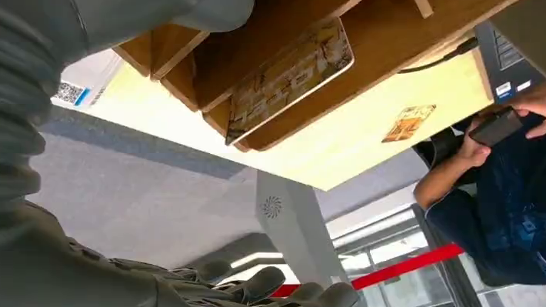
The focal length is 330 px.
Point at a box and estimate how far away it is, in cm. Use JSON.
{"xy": [289, 78], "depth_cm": 12.6}
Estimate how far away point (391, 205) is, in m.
2.656
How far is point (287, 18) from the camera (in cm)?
14.4
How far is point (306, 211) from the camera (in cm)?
136.3
